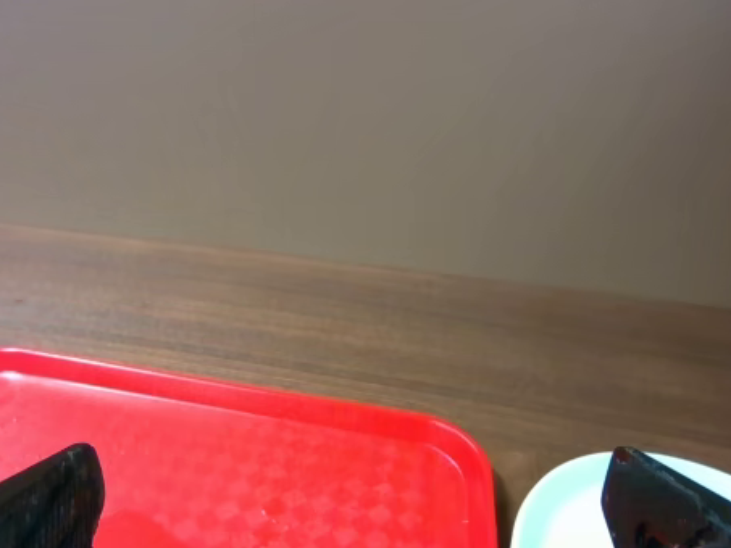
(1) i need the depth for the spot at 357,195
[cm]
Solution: about 58.5 centimeters
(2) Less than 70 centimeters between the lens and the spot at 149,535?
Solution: yes
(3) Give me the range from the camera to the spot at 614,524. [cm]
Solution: about 9.2 centimeters
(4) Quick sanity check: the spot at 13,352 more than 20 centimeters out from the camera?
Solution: yes
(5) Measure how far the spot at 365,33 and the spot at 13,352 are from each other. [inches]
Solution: about 16.8 inches
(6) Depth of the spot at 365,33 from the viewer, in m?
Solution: about 0.516 meters
